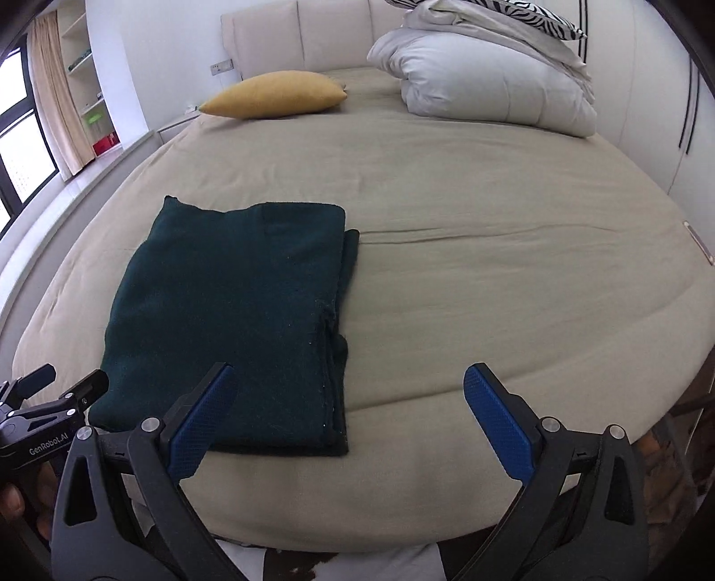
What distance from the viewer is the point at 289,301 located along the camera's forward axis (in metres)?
0.183

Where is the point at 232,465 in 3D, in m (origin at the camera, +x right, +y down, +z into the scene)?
(-0.068, 0.100, 0.123)

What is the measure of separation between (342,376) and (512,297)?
13.8 centimetres

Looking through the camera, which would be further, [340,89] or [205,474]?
[340,89]

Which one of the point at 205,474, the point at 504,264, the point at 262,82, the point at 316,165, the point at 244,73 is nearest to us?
the point at 205,474

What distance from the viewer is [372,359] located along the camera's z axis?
0.164 m

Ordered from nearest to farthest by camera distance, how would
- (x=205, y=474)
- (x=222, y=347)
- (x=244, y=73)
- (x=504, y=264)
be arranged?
(x=205, y=474)
(x=222, y=347)
(x=504, y=264)
(x=244, y=73)

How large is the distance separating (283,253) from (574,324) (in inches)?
9.40

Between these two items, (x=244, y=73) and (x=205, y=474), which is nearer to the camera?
(x=205, y=474)

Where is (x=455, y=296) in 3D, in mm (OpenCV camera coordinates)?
(75, 5, 189)

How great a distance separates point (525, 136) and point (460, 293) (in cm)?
46.5

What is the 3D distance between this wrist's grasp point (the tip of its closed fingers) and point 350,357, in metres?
0.037

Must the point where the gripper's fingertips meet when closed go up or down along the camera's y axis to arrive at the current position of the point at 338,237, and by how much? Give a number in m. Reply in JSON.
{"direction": "up", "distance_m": 0.079}

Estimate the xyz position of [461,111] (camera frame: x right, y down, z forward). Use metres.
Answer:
(0.203, -0.328, 0.401)

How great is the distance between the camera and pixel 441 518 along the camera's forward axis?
10.0 centimetres

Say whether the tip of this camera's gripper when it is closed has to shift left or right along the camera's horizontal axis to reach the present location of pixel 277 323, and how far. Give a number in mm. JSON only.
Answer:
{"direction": "left", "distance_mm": 49}

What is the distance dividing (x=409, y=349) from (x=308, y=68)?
1.649 metres

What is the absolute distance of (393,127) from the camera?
0.431 meters

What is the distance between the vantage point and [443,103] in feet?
1.340

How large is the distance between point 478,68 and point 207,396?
0.553 metres

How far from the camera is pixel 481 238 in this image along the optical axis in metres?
0.226

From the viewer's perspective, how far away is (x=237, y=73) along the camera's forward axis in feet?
3.725

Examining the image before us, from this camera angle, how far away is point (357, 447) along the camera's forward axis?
0.131m

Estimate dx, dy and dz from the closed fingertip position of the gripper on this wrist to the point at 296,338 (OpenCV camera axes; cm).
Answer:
(-3.4, -0.7, 3.5)

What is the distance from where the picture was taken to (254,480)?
118mm

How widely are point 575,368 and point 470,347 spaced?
0.282ft

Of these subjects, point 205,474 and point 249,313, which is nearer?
point 205,474
